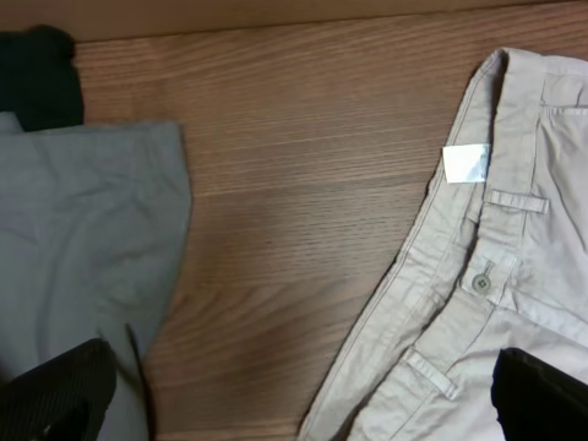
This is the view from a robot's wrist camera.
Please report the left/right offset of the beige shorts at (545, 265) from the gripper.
Probably 0.211 meters right.
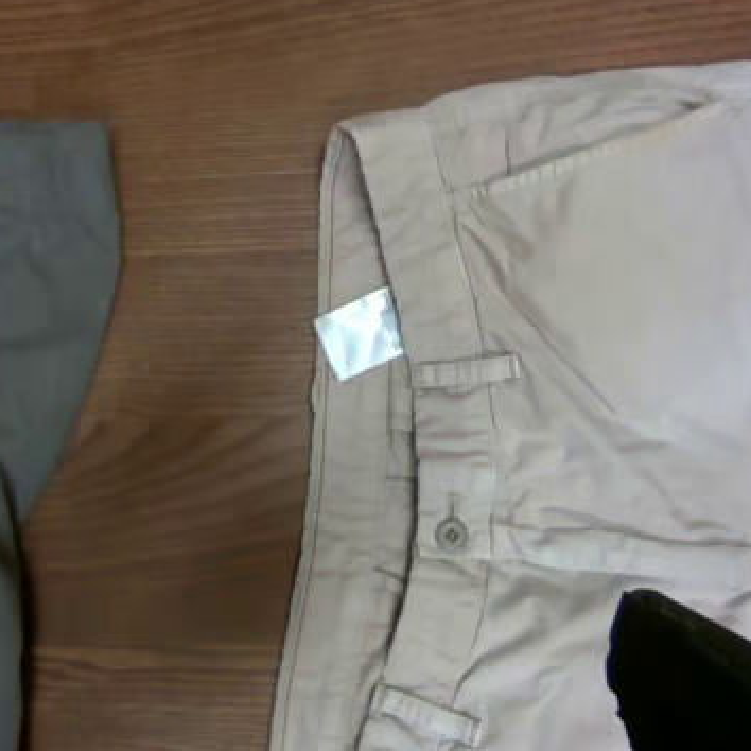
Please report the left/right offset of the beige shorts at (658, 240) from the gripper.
Probably 0.192 meters right.
